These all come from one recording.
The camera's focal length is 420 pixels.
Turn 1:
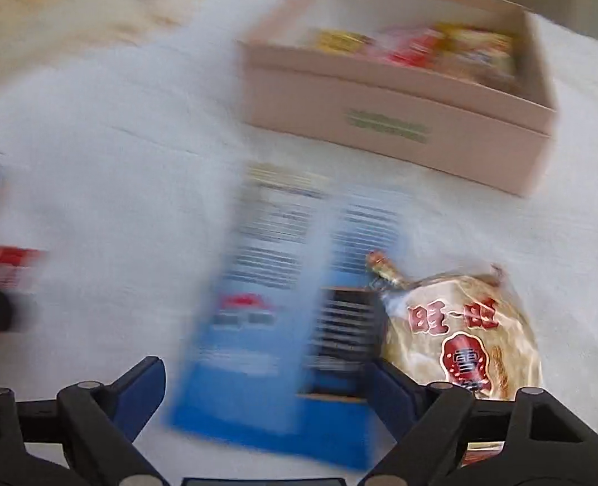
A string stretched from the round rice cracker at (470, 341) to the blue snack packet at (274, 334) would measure 9.8cm.
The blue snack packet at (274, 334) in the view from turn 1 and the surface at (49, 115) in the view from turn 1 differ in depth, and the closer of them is the blue snack packet at (274, 334) in the view from turn 1.
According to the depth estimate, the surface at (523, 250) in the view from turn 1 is 23.1cm from the camera.
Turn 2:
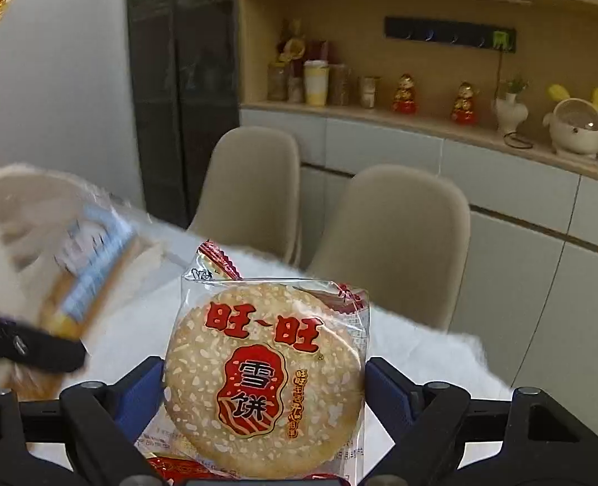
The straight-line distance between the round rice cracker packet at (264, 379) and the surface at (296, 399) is 1.1cm.
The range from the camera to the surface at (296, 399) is 11.6cm.
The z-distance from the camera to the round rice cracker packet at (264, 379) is 11.8cm.
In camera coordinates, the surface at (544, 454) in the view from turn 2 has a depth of 5.8cm.
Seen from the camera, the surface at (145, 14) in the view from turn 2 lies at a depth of 177.8cm.
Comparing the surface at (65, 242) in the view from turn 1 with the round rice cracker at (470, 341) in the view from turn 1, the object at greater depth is the surface at (65, 242) in the view from turn 1.
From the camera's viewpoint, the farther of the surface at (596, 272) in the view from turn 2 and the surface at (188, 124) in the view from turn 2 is the surface at (188, 124) in the view from turn 2.
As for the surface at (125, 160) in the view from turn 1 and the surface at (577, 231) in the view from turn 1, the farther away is the surface at (125, 160) in the view from turn 1.
